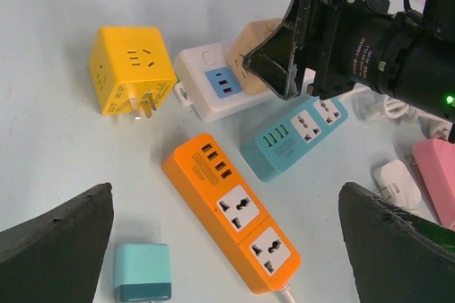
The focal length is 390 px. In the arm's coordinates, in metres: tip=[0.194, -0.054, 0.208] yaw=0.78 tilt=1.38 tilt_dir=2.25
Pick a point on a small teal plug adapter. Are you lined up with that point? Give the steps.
Small teal plug adapter: at (143, 259)
Where the gripper would land if lowered vertically: (119, 270)
Gap right in the picture: about 0.017 m
Gap up in the picture: about 0.010 m
Picture right, in the arm's axes = (cos(yaw), sin(yaw)) = (cos(0.78), sin(0.78)) = (0.711, 0.703)
Picture up, in the arm's axes = (-sin(yaw), cos(yaw)) = (-0.703, 0.711)
Move = gap right * picture right + gap up * picture up = 0.017 * (0.711, 0.703) + 0.010 * (-0.703, 0.711) = (0.005, 0.019) m
New position = tip + move = (0.194, -0.054) + (0.005, 0.019) = (0.199, -0.035) m
Distance to move = sqrt(0.005^2 + 0.019^2) = 0.01965 m
Lined up (within 0.02 m)? 0.01965 < 0.02, so yes
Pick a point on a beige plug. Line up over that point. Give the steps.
Beige plug: at (258, 29)
Where the gripper would land if lowered vertically: (119, 270)
Gap right in the picture: about 0.095 m
Gap up in the picture: about 0.231 m
Picture right, in the arm's axes = (cos(yaw), sin(yaw)) = (cos(0.78), sin(0.78)) = (0.711, 0.703)
Picture up, in the arm's axes = (-sin(yaw), cos(yaw)) = (-0.703, 0.711)
Move = gap right * picture right + gap up * picture up = 0.095 * (0.711, 0.703) + 0.231 * (-0.703, 0.711) = (-0.095, 0.231) m
New position = tip + move = (0.194, -0.054) + (-0.095, 0.231) = (0.099, 0.177) m
Distance to move = sqrt((-0.095)^2 + 0.231^2) = 0.250 m
Lined up already (within 0.02 m)? 0.250 >= 0.02, so no
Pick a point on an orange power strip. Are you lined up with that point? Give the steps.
Orange power strip: at (238, 221)
Where the gripper would land if lowered vertically: (119, 270)
Gap right in the picture: about 0.102 m
Gap up in the picture: about 0.051 m
Picture right, in the arm's axes = (cos(yaw), sin(yaw)) = (cos(0.78), sin(0.78)) = (0.711, 0.703)
Picture up, in the arm's axes = (-sin(yaw), cos(yaw)) = (-0.703, 0.711)
Move = gap right * picture right + gap up * picture up = 0.102 * (0.711, 0.703) + 0.051 * (-0.703, 0.711) = (0.037, 0.108) m
New position = tip + move = (0.194, -0.054) + (0.037, 0.108) = (0.231, 0.054) m
Distance to move = sqrt(0.037^2 + 0.108^2) = 0.114 m
Lined up (within 0.02 m)? 0.114 >= 0.02, so no
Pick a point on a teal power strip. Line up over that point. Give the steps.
Teal power strip: at (280, 145)
Where the gripper would land if lowered vertically: (119, 270)
Gap right in the picture: about 0.153 m
Gap up in the picture: about 0.142 m
Picture right, in the arm's axes = (cos(yaw), sin(yaw)) = (cos(0.78), sin(0.78)) = (0.711, 0.703)
Picture up, in the arm's axes = (-sin(yaw), cos(yaw)) = (-0.703, 0.711)
Move = gap right * picture right + gap up * picture up = 0.153 * (0.711, 0.703) + 0.142 * (-0.703, 0.711) = (0.009, 0.209) m
New position = tip + move = (0.194, -0.054) + (0.009, 0.209) = (0.203, 0.155) m
Distance to move = sqrt(0.009^2 + 0.209^2) = 0.209 m
Lined up already (within 0.02 m)? 0.209 >= 0.02, so no
